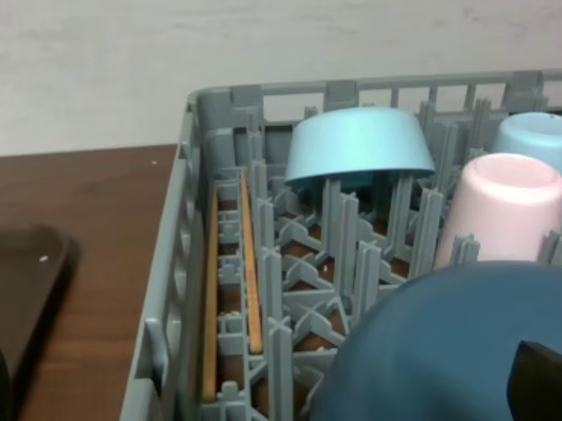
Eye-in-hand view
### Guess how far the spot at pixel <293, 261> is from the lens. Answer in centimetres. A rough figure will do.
36 centimetres

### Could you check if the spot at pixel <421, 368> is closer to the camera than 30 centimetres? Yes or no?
yes

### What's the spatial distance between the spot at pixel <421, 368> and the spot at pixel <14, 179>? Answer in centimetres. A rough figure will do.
50 centimetres

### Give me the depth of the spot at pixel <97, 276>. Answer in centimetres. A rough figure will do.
39 centimetres

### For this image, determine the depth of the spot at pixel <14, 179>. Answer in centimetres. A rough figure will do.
53 centimetres

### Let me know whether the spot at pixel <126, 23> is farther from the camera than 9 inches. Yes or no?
yes

